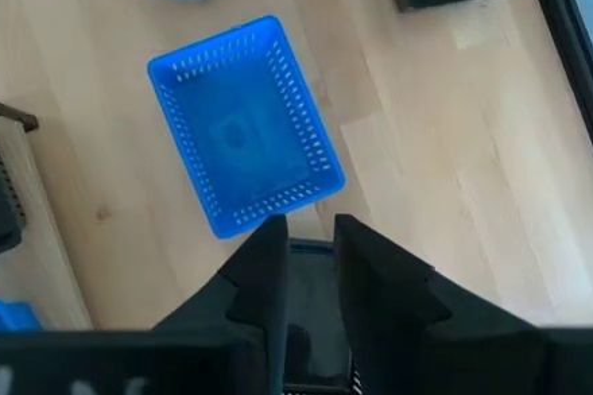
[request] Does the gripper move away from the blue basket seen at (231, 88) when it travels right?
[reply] yes
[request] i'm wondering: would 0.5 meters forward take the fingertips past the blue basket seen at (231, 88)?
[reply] yes
